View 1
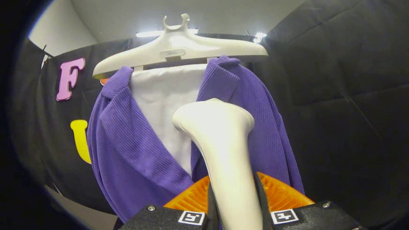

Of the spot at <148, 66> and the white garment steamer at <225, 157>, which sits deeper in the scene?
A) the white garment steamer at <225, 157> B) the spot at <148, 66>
B) the spot at <148, 66>
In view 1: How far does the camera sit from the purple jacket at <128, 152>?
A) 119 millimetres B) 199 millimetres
B) 199 millimetres
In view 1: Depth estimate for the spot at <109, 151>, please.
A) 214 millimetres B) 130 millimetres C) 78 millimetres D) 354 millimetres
A) 214 millimetres
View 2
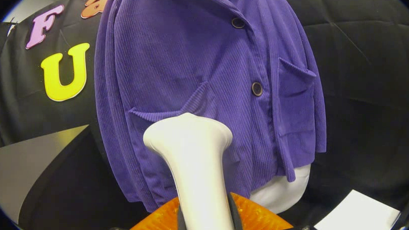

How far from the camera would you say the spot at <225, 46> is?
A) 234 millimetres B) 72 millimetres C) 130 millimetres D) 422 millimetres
A) 234 millimetres
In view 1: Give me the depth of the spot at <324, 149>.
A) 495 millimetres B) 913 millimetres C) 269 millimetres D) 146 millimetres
A) 495 millimetres
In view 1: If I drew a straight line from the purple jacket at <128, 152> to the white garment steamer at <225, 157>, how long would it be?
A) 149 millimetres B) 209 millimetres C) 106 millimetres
A) 149 millimetres
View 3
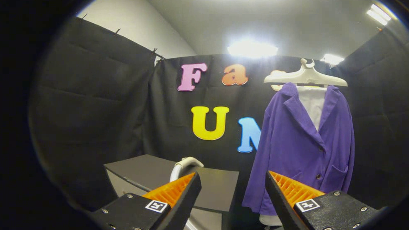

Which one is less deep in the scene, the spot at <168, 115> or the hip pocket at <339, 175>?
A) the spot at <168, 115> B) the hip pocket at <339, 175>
B) the hip pocket at <339, 175>
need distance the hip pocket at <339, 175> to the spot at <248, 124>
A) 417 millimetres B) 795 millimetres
B) 795 millimetres
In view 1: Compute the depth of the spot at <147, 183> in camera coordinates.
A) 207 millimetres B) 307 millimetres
A) 207 millimetres
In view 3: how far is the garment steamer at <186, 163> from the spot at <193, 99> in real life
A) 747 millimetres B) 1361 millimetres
A) 747 millimetres
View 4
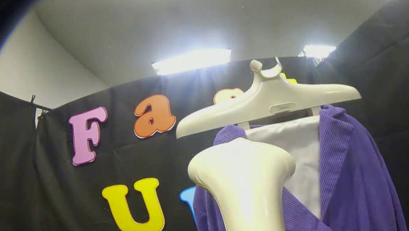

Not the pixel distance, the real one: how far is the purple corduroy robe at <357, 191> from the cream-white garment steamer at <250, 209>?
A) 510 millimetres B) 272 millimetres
B) 272 millimetres
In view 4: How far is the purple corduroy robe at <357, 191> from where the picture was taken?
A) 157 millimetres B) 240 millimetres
B) 240 millimetres
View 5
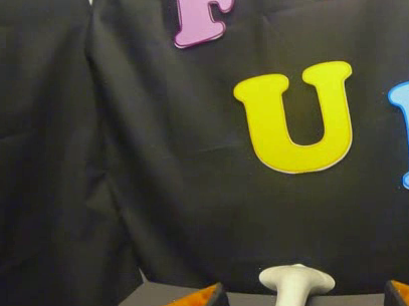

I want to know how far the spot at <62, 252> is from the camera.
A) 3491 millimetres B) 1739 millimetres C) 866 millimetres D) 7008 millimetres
C) 866 millimetres
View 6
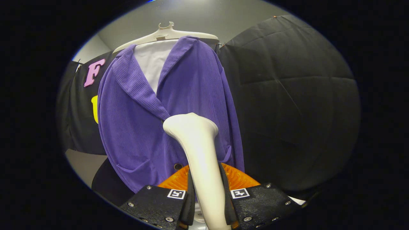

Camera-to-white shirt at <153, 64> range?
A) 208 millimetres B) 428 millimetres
A) 208 millimetres
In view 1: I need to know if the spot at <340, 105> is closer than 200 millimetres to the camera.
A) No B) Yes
A) No
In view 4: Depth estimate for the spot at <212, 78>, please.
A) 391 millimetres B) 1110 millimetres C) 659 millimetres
B) 1110 millimetres
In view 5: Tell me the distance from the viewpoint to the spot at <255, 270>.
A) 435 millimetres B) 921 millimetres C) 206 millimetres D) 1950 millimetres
B) 921 millimetres
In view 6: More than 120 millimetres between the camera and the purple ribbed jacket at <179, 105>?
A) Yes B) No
A) Yes
